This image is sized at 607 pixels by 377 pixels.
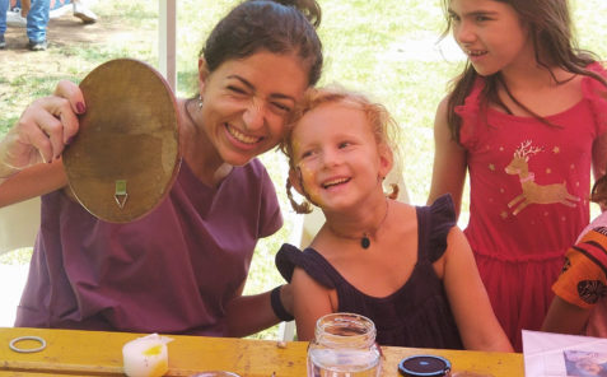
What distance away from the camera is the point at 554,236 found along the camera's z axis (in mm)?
2344

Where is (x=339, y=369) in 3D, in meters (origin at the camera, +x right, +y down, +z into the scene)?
(0.05, 0.24, 1.20)

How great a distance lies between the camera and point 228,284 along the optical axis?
2.02 meters

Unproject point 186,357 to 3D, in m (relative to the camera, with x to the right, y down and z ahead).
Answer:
(-0.20, 0.29, 1.58)

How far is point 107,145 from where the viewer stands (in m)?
1.46

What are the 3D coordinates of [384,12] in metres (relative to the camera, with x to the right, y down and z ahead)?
(0.78, -1.67, 8.93)

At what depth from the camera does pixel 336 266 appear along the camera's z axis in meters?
1.86

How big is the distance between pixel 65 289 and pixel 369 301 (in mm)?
620

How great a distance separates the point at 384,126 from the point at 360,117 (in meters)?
0.11

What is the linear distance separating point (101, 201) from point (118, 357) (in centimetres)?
30

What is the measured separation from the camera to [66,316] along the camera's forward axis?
74.7 inches

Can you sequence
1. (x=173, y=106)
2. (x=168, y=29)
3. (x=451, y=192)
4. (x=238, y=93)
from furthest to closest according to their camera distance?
1. (x=168, y=29)
2. (x=451, y=192)
3. (x=238, y=93)
4. (x=173, y=106)

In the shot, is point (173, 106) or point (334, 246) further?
point (334, 246)

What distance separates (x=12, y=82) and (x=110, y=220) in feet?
17.2

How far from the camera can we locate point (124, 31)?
25.0 feet

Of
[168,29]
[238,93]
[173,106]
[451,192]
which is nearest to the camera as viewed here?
[173,106]

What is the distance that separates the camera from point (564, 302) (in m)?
1.83

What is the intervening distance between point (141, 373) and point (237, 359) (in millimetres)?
165

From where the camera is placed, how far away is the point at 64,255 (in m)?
1.90

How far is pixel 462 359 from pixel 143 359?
537 millimetres

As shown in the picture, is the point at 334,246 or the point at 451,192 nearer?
the point at 334,246

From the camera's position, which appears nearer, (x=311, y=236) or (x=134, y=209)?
(x=134, y=209)

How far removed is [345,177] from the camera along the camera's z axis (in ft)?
5.85
